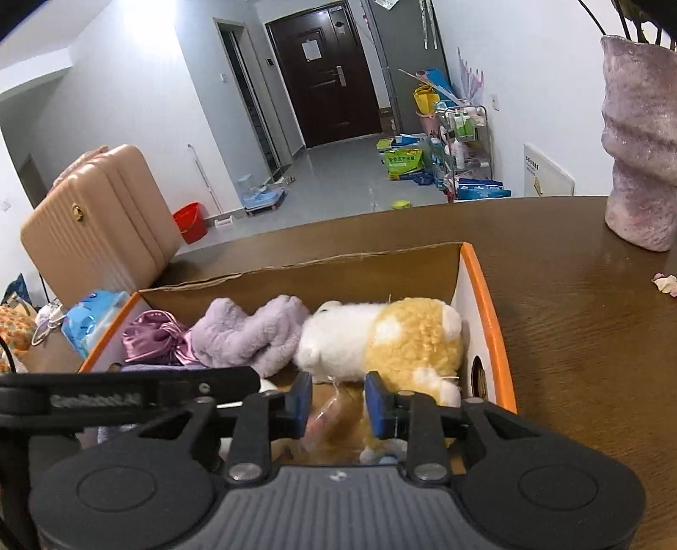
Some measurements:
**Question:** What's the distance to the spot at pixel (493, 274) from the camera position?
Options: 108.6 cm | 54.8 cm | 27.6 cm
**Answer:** 27.6 cm

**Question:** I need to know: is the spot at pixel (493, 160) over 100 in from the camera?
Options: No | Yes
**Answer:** No

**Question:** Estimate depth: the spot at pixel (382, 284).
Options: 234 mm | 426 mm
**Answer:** 234 mm

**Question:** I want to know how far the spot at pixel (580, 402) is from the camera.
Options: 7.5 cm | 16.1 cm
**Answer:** 16.1 cm

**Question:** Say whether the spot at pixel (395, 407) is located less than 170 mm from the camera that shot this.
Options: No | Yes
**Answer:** Yes

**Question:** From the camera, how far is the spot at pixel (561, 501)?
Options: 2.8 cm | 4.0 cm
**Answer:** 4.0 cm

